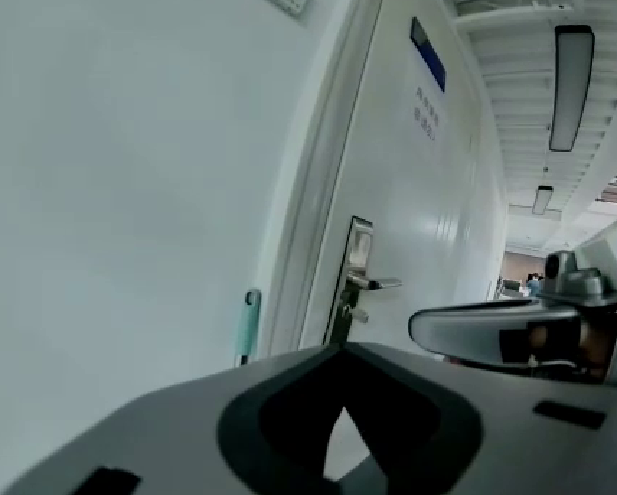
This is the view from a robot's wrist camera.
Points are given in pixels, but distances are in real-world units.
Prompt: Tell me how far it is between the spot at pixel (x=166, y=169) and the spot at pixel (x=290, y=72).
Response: Around 0.231 metres.

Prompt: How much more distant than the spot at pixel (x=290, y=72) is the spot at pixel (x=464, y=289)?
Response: Around 1.039 metres.

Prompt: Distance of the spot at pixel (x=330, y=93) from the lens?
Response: Around 0.308 metres.

